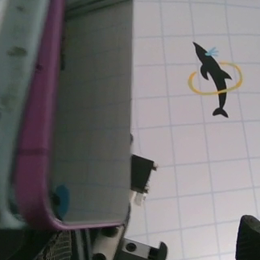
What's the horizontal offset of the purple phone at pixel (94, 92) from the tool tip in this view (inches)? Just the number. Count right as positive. -0.6
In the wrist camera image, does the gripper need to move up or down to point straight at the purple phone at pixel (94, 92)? up
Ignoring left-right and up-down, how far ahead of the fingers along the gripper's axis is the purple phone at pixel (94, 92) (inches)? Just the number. 0.2
